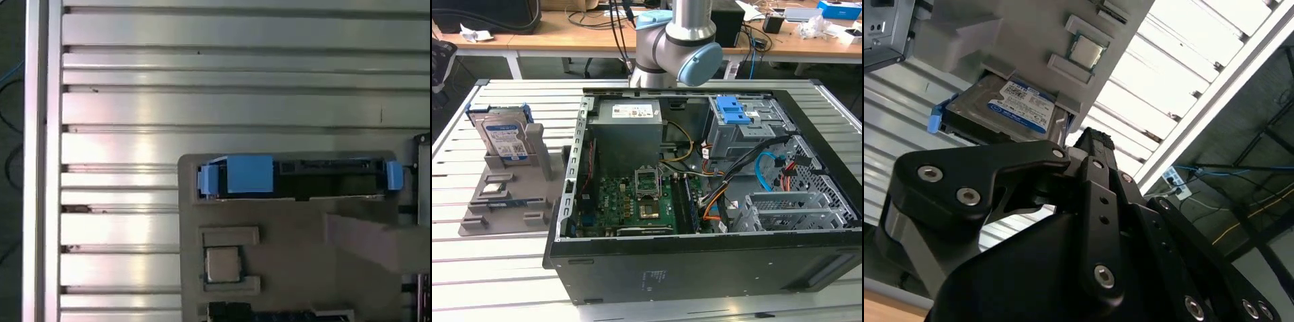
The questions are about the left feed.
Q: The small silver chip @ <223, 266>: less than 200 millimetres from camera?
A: no
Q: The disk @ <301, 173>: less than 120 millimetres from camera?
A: no
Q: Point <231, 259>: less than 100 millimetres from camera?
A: no
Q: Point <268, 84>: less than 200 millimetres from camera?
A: no
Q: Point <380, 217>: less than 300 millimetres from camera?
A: no
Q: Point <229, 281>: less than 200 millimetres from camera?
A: no
